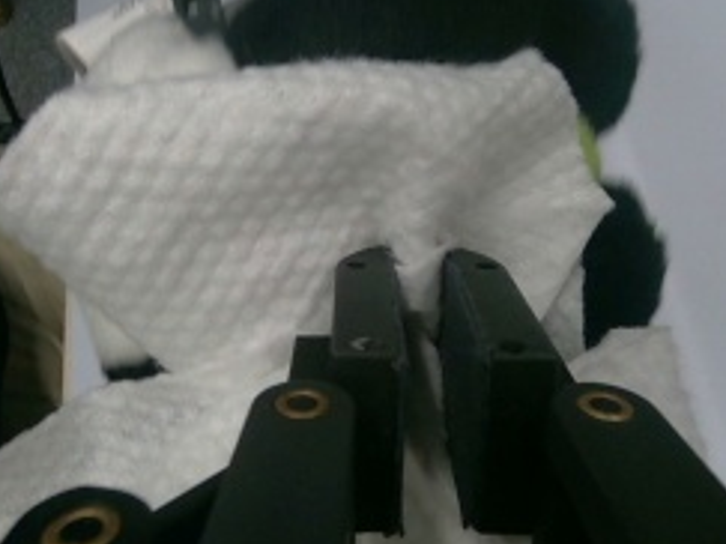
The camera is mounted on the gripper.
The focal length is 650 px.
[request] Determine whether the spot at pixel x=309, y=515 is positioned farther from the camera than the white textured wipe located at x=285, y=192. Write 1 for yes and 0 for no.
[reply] 0
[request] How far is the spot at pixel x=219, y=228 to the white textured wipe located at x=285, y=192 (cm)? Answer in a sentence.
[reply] The direct distance between the spot at pixel x=219, y=228 and the white textured wipe located at x=285, y=192 works out to 1.3 centimetres.
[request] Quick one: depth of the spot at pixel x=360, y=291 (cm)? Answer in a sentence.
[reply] From the lens, the spot at pixel x=360, y=291 is about 9.4 centimetres away.
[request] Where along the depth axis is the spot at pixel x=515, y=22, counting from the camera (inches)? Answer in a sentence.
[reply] From the lens, the spot at pixel x=515, y=22 is about 5.6 inches away.
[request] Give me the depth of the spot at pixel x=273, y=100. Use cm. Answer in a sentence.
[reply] Along the camera's viewing axis, the spot at pixel x=273, y=100 is 10.2 centimetres out.
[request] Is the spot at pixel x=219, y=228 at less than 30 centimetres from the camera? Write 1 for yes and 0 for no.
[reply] 1
